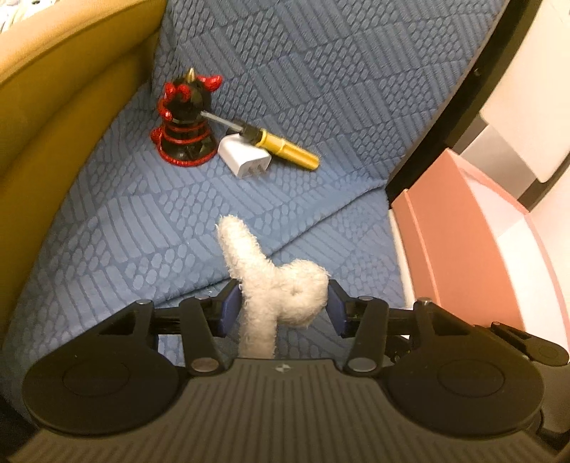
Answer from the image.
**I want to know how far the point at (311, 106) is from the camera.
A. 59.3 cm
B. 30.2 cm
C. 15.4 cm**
B

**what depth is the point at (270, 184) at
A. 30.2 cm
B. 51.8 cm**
A

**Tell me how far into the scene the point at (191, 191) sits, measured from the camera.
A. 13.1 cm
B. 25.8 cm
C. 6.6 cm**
B

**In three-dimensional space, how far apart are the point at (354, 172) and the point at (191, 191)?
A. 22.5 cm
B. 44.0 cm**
A

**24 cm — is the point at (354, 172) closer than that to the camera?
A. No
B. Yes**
A

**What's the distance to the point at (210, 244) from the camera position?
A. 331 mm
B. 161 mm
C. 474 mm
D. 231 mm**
D

